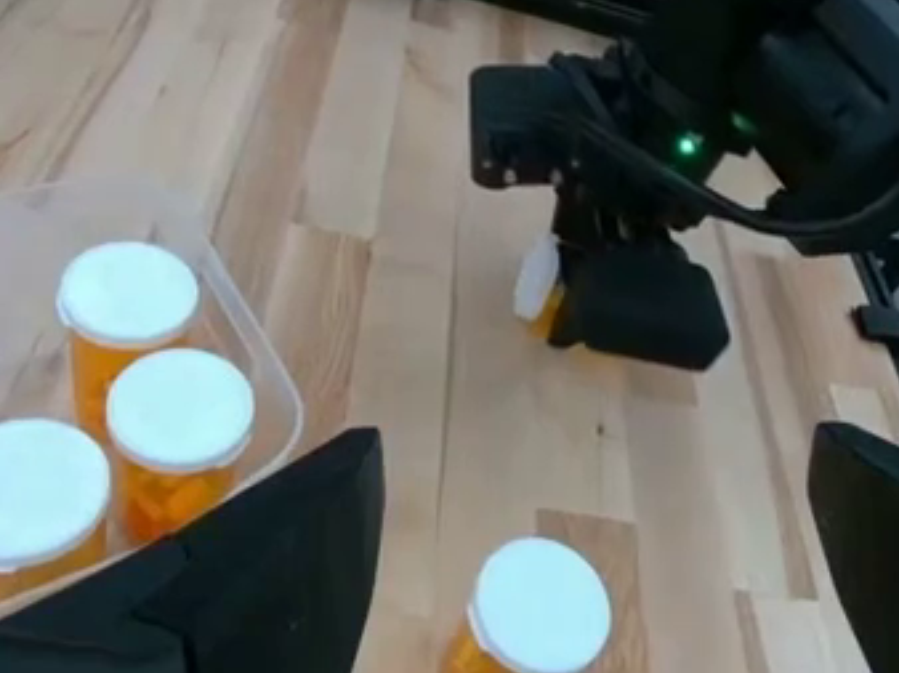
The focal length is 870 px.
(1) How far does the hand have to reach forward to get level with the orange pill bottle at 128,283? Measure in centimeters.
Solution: 19.1
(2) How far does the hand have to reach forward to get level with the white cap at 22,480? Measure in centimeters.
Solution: 9.5
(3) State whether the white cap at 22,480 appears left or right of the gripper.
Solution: left
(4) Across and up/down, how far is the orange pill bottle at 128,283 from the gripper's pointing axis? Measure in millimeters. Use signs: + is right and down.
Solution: [-151, 38]
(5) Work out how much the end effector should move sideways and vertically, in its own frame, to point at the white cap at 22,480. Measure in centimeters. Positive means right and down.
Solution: [-14.0, 6.0]
